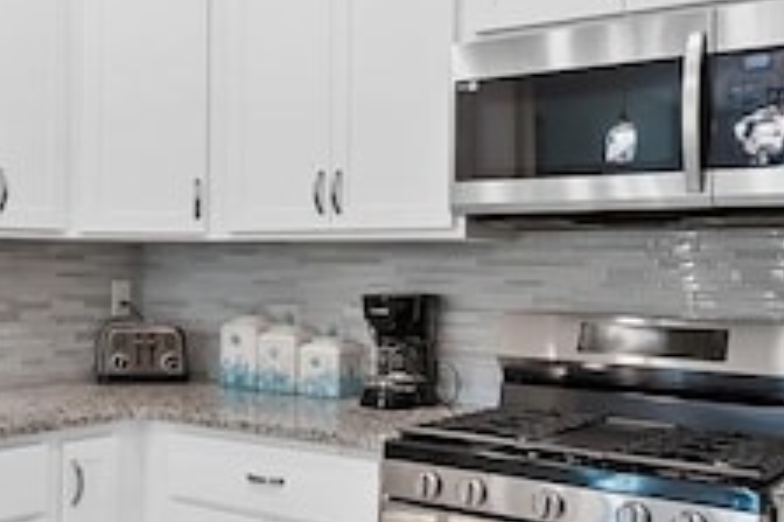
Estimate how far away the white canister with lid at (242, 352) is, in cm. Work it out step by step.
Endpoints: (246, 315), (235, 389)
True size: about 22.0 cm
Apparent size = sqrt((246 - 235)^2 + (389 - 315)^2) = 75 px
Focal length: about 1160 px
Distance from the camera = focal length * true size / apparent size = 1160 * 22.0 / 75 = 340.3 cm
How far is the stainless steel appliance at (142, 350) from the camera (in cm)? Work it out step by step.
Endpoints: (94, 352), (189, 352)
True size: about 29.4 cm
Apparent size = 189 - 94 = 95 px
Distance from the camera = focal length * true size / apparent size = 1160 * 29.4 / 95 = 359.0 cm
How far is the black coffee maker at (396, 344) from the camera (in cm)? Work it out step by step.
Endpoints: (401, 292), (401, 409)
True size: about 31.4 cm
Apparent size = 409 - 292 = 117 px
Distance from the camera = focal length * true size / apparent size = 1160 * 31.4 / 117 = 311.3 cm
